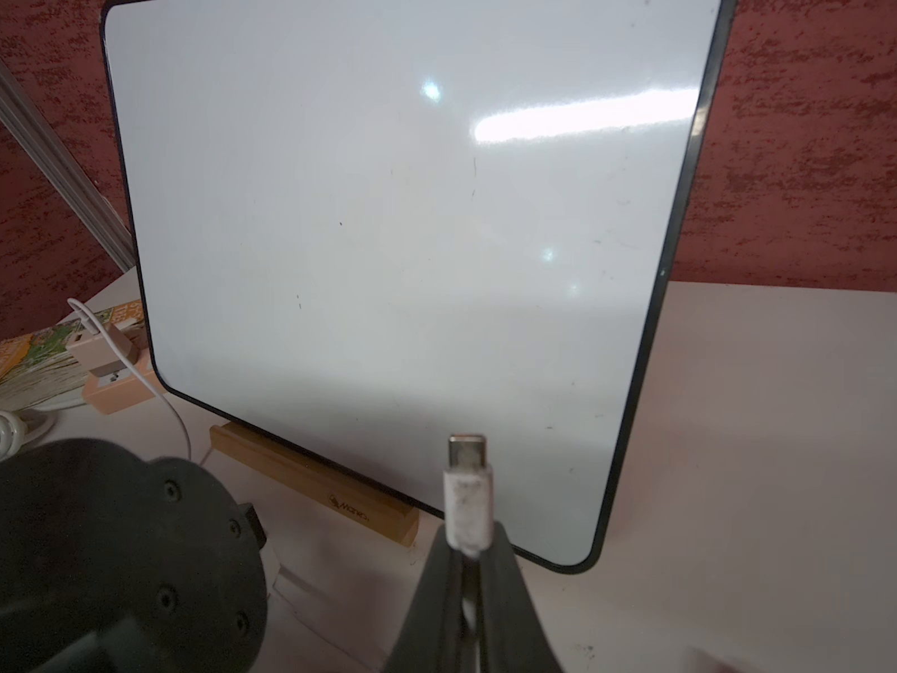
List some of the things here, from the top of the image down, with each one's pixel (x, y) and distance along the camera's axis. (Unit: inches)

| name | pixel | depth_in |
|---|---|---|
| whiteboard | [369, 235] | 9.0 |
| white power adapter | [101, 356] | 16.2 |
| wooden stand | [394, 519] | 9.8 |

